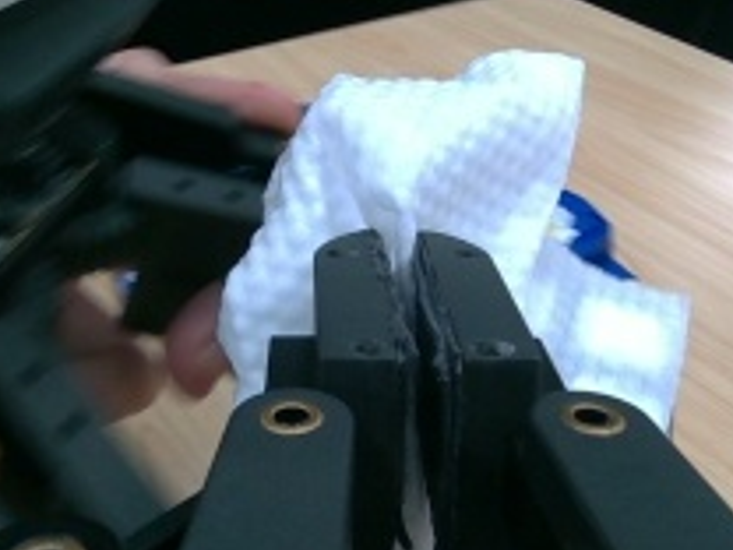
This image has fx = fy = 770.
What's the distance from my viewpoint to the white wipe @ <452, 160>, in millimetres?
134 mm
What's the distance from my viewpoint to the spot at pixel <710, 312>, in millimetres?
328 mm
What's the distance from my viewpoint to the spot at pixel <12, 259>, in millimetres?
95 mm
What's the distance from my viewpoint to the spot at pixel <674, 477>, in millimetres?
75 mm
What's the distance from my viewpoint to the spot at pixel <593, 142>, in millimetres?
434 mm
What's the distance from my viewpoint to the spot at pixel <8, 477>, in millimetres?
95 mm
